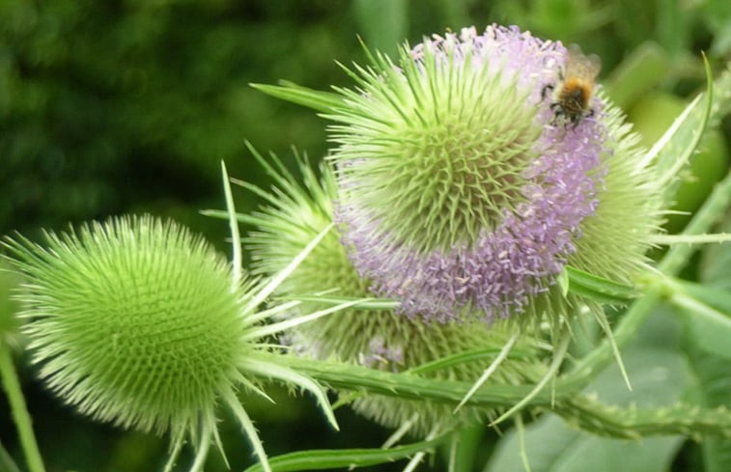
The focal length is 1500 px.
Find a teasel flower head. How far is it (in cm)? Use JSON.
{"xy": [485, 179], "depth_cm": 23.8}
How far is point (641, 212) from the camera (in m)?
0.248
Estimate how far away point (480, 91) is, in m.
0.238
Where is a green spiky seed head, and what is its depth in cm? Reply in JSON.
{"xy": [375, 325], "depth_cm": 27.5}
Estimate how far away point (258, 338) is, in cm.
25.6
